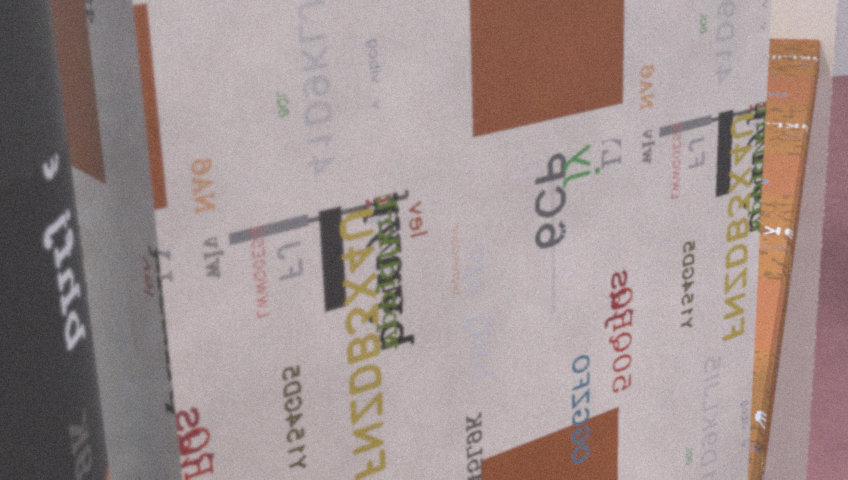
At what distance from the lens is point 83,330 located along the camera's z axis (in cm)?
22.4

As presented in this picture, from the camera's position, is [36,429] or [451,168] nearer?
[36,429]

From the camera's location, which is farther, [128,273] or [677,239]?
[677,239]

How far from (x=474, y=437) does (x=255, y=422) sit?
2.22 inches

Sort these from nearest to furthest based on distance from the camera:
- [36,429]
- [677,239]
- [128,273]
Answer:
[36,429], [128,273], [677,239]

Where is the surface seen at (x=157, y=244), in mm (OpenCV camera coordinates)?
(-47, 1, 241)

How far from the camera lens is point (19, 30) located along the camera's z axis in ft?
0.65

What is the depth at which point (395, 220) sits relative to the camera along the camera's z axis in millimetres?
270

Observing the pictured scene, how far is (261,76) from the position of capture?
244 millimetres

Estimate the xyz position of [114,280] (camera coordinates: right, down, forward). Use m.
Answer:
(-0.059, 0.008, 0.262)

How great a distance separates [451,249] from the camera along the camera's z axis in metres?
0.28

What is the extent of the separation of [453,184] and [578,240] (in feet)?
0.13

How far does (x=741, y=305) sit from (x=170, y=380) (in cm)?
15.5

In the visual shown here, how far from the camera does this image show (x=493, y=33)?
273 millimetres

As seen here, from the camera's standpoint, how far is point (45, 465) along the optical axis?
212 mm

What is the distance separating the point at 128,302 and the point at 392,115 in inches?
2.41

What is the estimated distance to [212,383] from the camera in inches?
10.03

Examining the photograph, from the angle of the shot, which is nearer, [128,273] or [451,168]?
[128,273]

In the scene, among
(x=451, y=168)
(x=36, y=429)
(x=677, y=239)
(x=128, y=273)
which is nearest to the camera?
(x=36, y=429)

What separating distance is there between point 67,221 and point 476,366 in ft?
0.35

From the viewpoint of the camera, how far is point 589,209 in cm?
30.1

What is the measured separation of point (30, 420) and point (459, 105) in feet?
0.35

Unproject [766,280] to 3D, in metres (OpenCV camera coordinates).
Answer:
(0.143, 0.017, 0.573)
